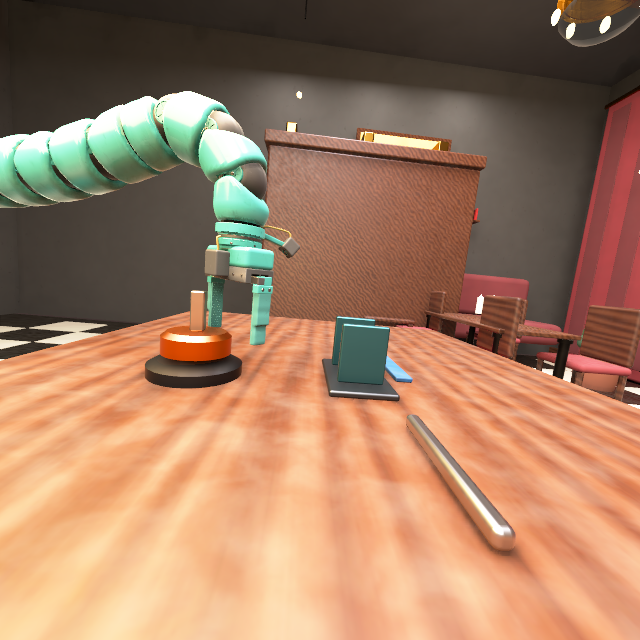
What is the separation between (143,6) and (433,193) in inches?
189.57

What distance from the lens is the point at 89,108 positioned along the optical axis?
4.32 m

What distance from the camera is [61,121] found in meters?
4.32

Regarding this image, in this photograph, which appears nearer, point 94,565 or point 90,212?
point 94,565

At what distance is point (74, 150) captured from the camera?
0.40m

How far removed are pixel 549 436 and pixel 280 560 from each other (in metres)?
0.34

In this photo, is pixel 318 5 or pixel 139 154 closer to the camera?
pixel 139 154

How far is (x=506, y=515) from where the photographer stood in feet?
0.68

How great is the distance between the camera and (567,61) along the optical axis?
4.26 metres

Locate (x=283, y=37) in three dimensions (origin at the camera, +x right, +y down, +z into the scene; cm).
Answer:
(-54.6, -422.3, 430.5)

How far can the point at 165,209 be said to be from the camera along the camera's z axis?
14.975 feet

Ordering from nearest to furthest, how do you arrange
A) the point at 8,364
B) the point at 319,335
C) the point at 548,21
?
1. the point at 8,364
2. the point at 319,335
3. the point at 548,21

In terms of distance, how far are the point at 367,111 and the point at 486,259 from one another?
10.181 feet

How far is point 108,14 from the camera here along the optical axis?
4.17 m

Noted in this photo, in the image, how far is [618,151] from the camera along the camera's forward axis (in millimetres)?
4099

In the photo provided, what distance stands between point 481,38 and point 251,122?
3.45 m

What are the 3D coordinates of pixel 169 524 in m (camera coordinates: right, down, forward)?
(-0.091, 0.124, 0.175)

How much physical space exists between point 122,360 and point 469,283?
5.01 metres

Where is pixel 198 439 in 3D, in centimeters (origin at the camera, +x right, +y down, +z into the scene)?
(-11.2, 11.1, 26.6)

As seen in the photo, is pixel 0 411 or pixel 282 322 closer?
pixel 0 411

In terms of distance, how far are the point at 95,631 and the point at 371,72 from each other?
5936 mm

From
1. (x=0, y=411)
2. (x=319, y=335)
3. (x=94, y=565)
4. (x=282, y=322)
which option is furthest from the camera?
(x=282, y=322)

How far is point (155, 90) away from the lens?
14.217 ft
